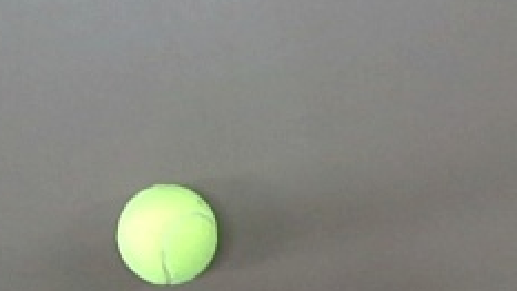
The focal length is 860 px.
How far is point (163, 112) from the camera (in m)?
0.59
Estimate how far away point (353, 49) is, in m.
0.60
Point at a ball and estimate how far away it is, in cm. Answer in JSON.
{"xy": [167, 234], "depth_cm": 54.8}
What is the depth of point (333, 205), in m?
0.61
